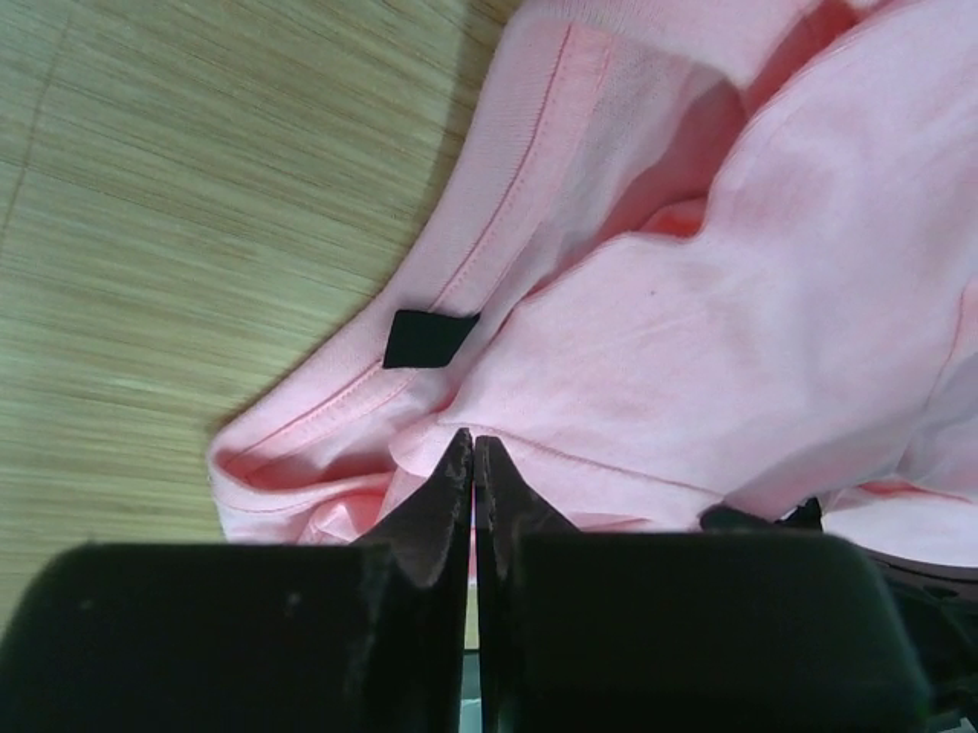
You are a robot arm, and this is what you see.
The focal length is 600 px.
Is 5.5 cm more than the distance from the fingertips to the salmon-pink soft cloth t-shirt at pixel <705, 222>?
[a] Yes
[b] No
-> [b]
